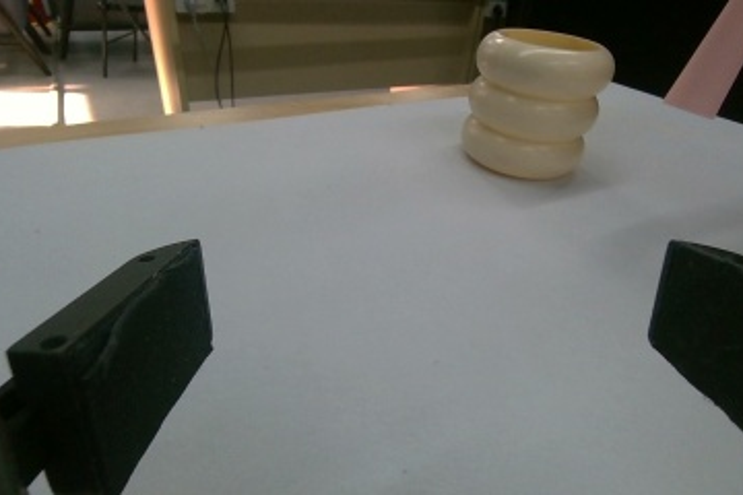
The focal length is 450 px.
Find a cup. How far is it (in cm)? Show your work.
Pixel: (537, 102)
Endpoints: (469, 91), (596, 117)
Apparent size = sqrt((596 - 469)^2 + (117 - 91)^2) = 130 px
Actual size: about 9.9 cm
Distance from the camera = focal length * actual size / apparent size = 450 * 9.9 / 130 = 34.3 cm
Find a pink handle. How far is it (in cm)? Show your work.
Pixel: (719, 56)
Endpoints: (702, 41), (742, 63)
Apparent size = sqrt((742 - 702)^2 + (63 - 41)^2) = 46 px
Actual size: about 2.5 cm
Distance from the camera = focal length * actual size / apparent size = 450 * 2.5 / 46 = 24.5 cm
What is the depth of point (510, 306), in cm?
23.6
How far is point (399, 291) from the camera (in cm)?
23.9
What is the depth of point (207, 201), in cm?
29.5
